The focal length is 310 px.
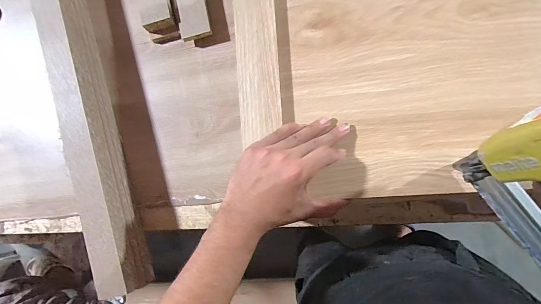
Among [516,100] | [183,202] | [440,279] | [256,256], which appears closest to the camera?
[440,279]

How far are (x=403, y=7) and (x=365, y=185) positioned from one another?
0.776 ft

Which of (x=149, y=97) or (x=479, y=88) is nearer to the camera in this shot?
(x=479, y=88)

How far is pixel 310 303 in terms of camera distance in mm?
451

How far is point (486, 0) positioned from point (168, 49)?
50.2cm

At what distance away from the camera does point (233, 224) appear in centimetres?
35.9

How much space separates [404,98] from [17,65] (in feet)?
2.485

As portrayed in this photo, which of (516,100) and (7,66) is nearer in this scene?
(516,100)

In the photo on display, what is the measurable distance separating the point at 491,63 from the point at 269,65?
27.7 centimetres

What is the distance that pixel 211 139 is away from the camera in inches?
23.12

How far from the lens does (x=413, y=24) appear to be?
42.8 centimetres

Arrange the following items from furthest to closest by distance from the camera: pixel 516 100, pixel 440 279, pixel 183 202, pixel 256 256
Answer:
pixel 256 256
pixel 183 202
pixel 516 100
pixel 440 279

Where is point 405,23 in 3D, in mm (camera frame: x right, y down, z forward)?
(173, -166, 429)

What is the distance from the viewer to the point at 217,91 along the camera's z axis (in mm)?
592

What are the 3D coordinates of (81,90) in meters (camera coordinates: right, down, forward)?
(-0.333, -0.108, 0.523)

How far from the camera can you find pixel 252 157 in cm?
38.3

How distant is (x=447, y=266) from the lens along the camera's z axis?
0.380m

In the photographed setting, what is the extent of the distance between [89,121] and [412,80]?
0.510 metres

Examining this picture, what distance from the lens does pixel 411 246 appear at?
48.7 cm

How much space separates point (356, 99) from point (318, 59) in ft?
0.246

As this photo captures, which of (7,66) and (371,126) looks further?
(7,66)

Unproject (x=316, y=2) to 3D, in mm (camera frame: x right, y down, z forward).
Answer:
(60, -202, 440)

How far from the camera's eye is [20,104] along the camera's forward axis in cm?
65.4
